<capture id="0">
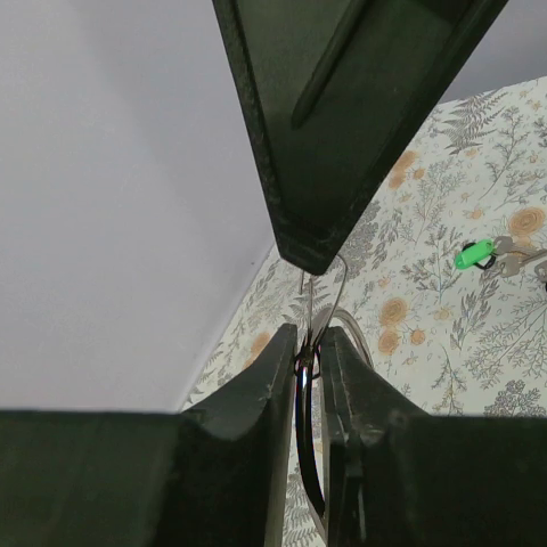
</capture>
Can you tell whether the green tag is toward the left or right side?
Right.
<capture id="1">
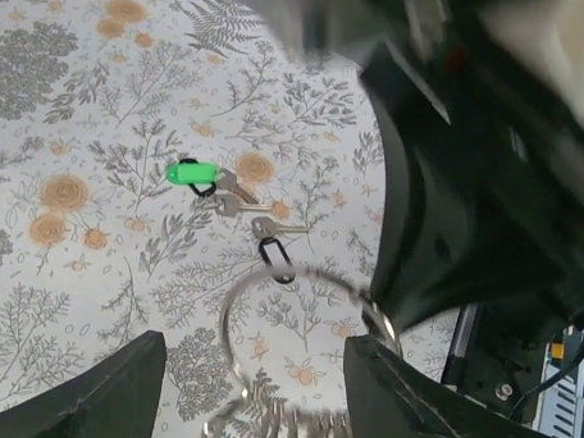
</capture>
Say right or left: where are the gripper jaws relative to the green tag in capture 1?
Right.
